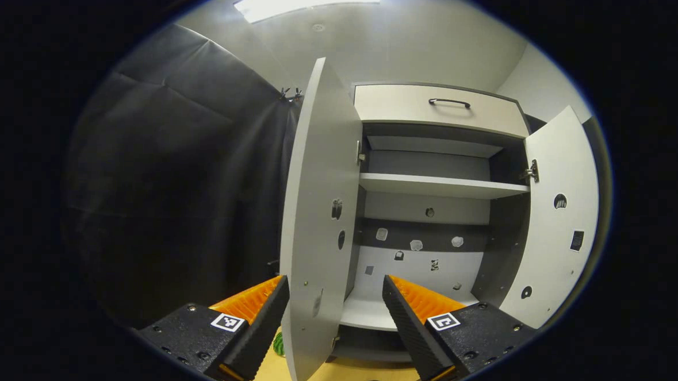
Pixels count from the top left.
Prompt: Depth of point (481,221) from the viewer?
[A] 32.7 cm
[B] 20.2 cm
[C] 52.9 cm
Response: C

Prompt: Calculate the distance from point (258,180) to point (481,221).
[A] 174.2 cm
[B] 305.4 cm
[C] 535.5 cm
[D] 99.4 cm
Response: D

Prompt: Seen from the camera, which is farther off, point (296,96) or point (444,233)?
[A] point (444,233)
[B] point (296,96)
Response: B

